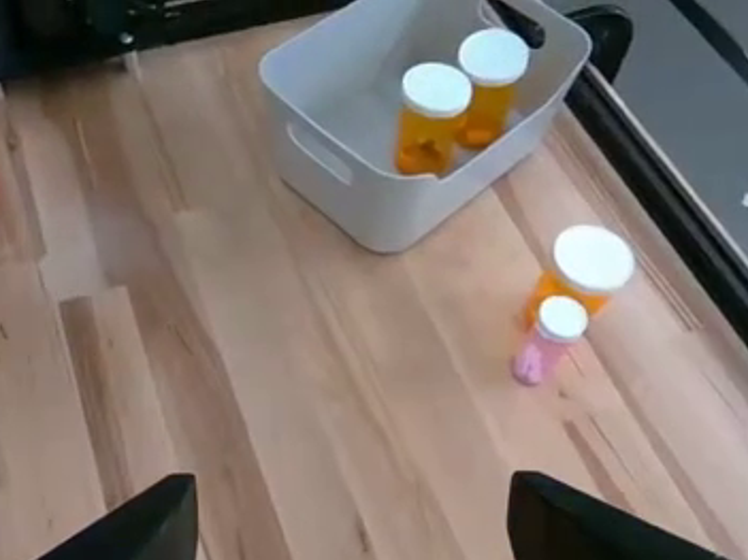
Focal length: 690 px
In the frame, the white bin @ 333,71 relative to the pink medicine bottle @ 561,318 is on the left.
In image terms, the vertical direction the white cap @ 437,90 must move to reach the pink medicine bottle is down.
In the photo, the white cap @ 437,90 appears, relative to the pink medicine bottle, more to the left.
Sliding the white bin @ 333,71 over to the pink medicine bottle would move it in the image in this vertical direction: down.
